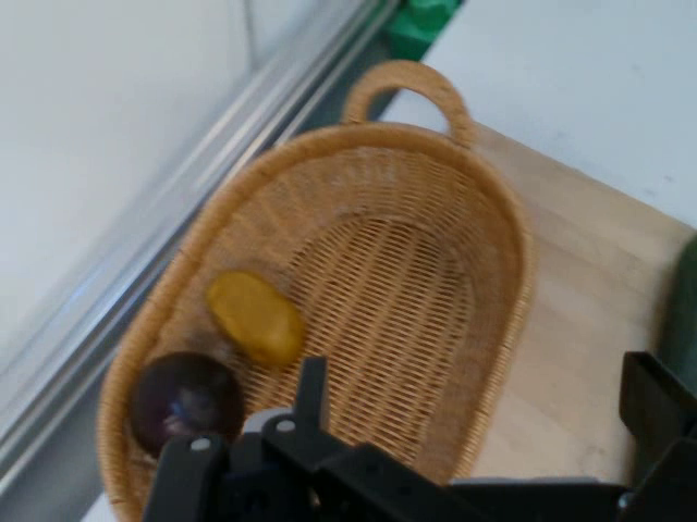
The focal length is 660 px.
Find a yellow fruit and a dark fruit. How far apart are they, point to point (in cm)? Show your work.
Yellow fruit: pixel (263, 321), depth ≈ 47.9 cm
Dark fruit: pixel (187, 394), depth ≈ 44.3 cm
Difference in the image plane ≈ 6.4 cm
Depth difference = 47.9 - 44.3 = 3.6 cm
Total distance = √(difference in the image plane² + depth difference²) = √(6.4² + 3.6²) = 7.3 cm
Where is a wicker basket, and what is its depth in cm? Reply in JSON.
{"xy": [395, 238], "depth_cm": 55.1}
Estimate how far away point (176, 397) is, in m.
0.44
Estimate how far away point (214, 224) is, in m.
0.53
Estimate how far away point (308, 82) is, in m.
0.75
